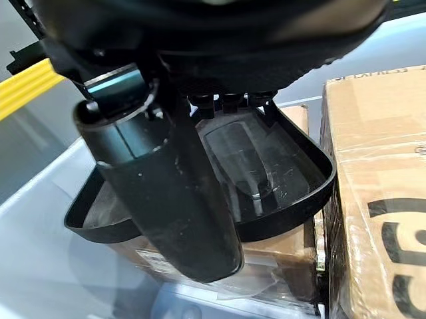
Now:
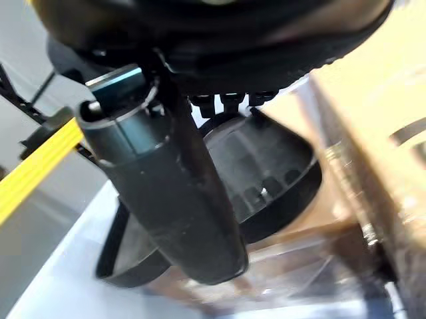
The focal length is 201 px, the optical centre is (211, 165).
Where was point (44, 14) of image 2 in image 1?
on the gripper
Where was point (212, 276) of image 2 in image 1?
on the gripper
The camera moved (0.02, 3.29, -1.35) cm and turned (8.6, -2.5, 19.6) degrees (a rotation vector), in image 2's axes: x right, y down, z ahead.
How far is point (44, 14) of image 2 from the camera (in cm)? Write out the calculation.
Same point in image 1: it moves with the camera, so can't triangulate
Depth by eye ≈ 4.2 cm
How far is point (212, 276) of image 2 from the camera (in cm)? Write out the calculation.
Same point in image 1: it moves with the camera, so can't triangulate
Depth by eye ≈ 8.5 cm
